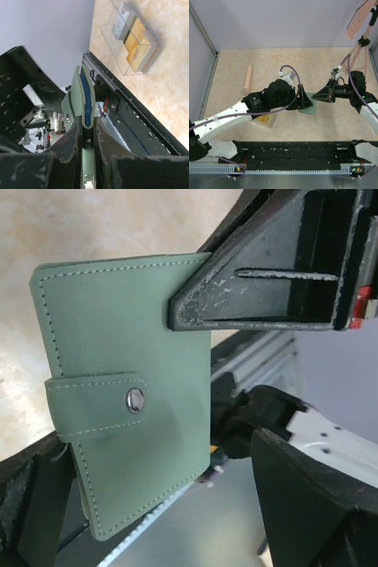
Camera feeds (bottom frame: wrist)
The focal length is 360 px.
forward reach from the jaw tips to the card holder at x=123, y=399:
0.8 cm
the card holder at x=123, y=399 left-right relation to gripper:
left
